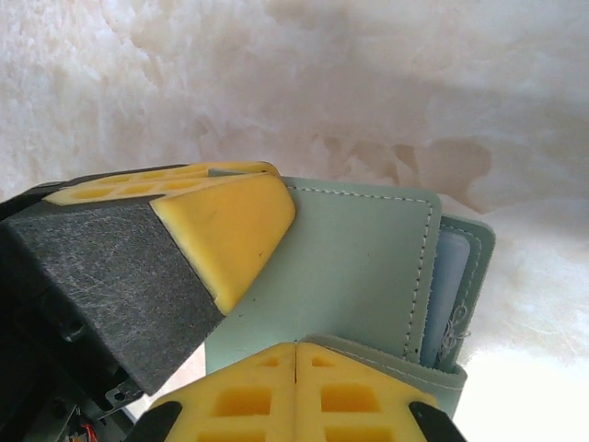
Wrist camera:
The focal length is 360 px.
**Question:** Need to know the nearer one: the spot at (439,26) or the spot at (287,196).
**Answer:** spot at (287,196)

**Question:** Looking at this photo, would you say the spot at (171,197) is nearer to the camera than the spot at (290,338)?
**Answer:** Yes

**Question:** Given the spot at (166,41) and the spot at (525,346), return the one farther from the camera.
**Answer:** spot at (166,41)

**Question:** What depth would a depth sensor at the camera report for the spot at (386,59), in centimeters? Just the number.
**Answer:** 15.8

